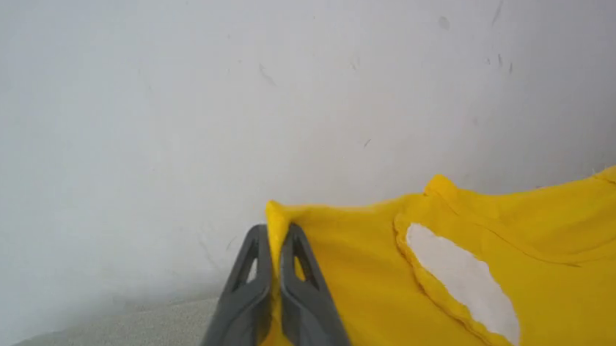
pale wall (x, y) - 114,74
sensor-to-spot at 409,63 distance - 416 millimeters.
